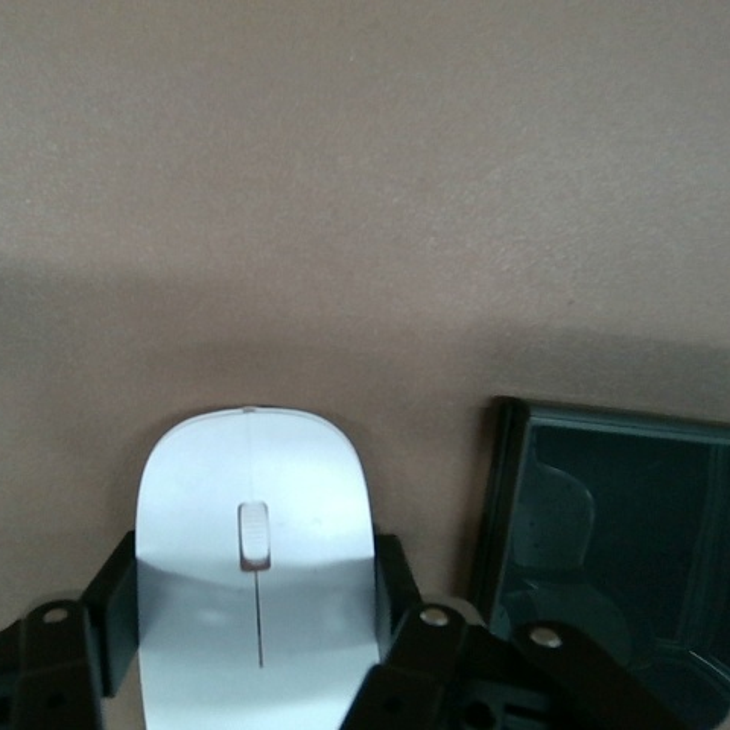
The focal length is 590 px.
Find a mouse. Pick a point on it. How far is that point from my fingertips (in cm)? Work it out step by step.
Where the fingertips would meet: at (262, 594), depth ≈ 16.4 cm
Mouse: at (256, 571), depth ≈ 14.0 cm
Forward = object depth − fingertip depth = 14.0 − 16.4 = -2.4 cm
Right of the fingertips ≈ 0.0 cm
Down from the fingertips ≈ -1.5 cm
Distance = √(forward² + right² + down²) = √((-2.4)² + 0.0² + (-1.5)²) = 2.8 cm
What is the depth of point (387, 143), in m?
0.143
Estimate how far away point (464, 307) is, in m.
0.149
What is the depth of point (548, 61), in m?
0.143
